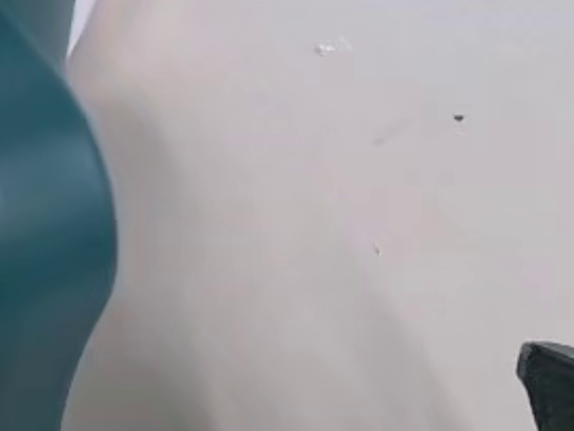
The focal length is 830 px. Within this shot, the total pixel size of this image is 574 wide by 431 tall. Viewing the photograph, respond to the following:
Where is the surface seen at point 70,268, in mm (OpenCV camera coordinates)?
(-17, 4, 63)

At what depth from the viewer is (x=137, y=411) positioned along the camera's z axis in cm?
13.2

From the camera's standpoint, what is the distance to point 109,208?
0.212ft

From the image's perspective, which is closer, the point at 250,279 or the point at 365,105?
the point at 250,279

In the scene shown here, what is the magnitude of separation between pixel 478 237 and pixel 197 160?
0.214 ft

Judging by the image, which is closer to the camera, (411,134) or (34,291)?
(34,291)

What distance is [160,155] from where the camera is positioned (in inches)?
7.18

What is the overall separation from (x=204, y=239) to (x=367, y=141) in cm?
6.1

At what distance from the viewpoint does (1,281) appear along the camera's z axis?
2.40 inches

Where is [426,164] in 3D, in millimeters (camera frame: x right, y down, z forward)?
(33, -12, 211)

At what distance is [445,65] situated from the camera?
25.4cm

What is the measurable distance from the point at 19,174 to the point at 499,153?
0.181 meters

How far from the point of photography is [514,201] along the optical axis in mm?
210

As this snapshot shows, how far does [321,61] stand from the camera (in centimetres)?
23.4

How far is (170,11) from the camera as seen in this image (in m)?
0.231

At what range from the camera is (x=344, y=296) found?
0.549 feet

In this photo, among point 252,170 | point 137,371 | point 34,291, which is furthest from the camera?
point 252,170

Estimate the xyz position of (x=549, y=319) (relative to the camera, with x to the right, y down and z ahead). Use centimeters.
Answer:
(5.3, 2.2, 18.1)

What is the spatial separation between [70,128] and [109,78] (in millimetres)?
140

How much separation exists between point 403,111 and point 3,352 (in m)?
0.175

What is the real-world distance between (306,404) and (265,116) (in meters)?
0.084

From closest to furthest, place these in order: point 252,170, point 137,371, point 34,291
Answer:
point 34,291, point 137,371, point 252,170
